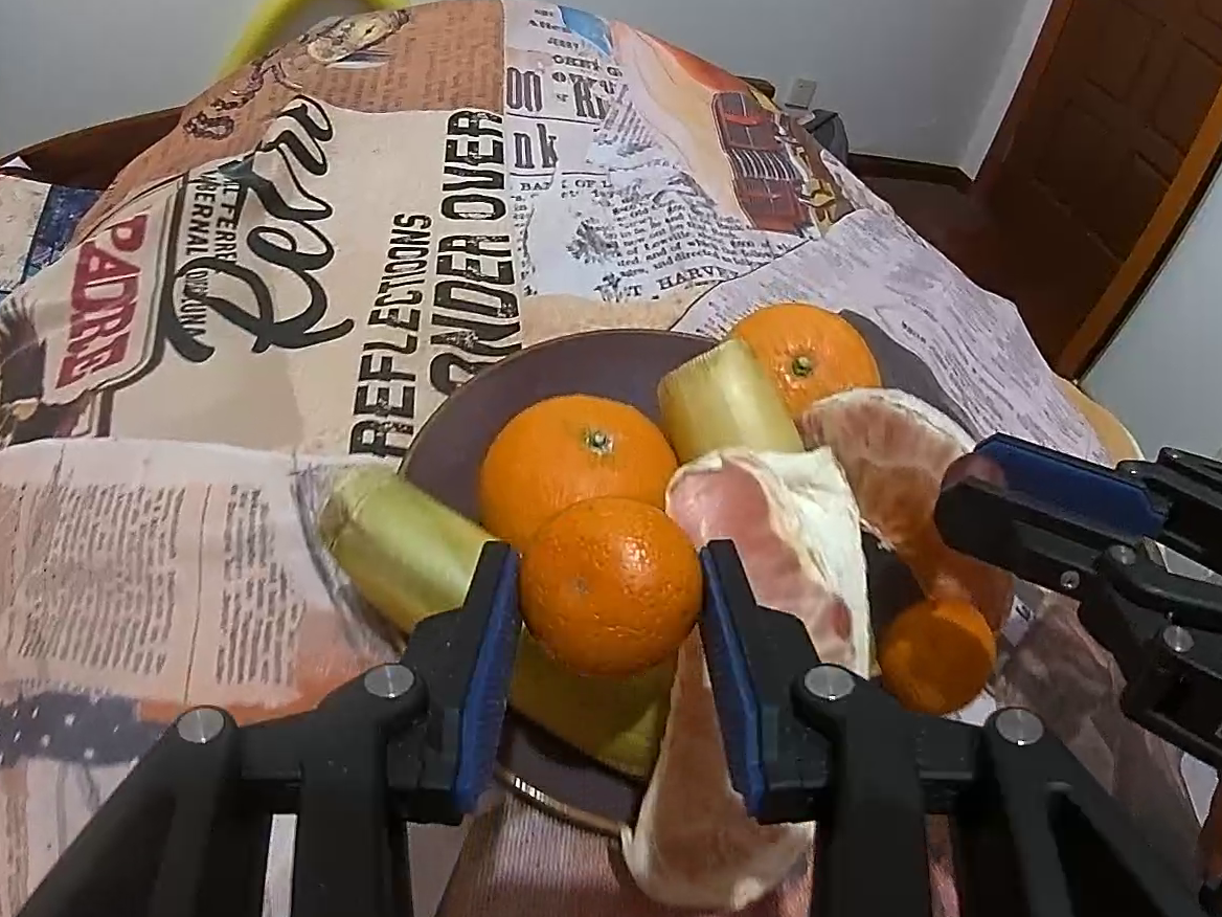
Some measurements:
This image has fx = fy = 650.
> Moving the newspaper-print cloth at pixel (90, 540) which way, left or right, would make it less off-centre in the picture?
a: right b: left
a
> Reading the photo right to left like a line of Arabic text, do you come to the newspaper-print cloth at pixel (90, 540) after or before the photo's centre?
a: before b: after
b
